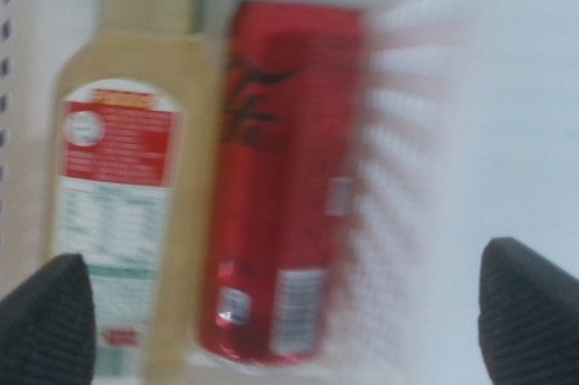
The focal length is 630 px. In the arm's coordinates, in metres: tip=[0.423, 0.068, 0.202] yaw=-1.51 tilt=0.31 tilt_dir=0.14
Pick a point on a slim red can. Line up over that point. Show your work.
Slim red can: at (286, 177)
Spot straight below the gripper: (294, 195)
Offset right in the image ≈ -0.003 m
Offset up in the image ≈ 0.007 m
Image right, in the arm's axes = (cos(yaw), sin(yaw)) = (cos(-1.51), sin(-1.51)) = (0.061, -0.998)
Image up, in the arm's axes = (-sin(yaw), cos(yaw)) = (0.998, 0.061)
Move = offset right × image right + offset up × image up = -0.003 × (0.061, -0.998) + 0.007 × (0.998, 0.061) = (0.007, 0.003) m
Target = tip + move = (0.423, 0.068) + (0.007, 0.003) = (0.430, 0.071) m
Length of the move = √(0.007² + 0.003²) = 0.008 m
Lined up already (within 0.02 m)? 0.008 < 0.02, so yes
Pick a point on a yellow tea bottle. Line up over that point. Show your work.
Yellow tea bottle: at (125, 147)
Spot straight below the gripper: (294, 195)
Offset right in the image ≈ -0.058 m
Offset up in the image ≈ 0.023 m
Image right, in the arm's axes = (cos(yaw), sin(yaw)) = (cos(-1.51), sin(-1.51)) = (0.061, -0.998)
Image up, in the arm's axes = (-sin(yaw), cos(yaw)) = (0.998, 0.061)
Move = offset right × image right + offset up × image up = -0.058 × (0.061, -0.998) + 0.023 × (0.998, 0.061) = (0.019, 0.059) m
Target = tip + move = (0.423, 0.068) + (0.019, 0.059) = (0.442, 0.127) m
Length of the move = √(0.019² + 0.059²) = 0.062 m
Lined up already (within 0.02 m)? 0.062 ≥ 0.02, so no
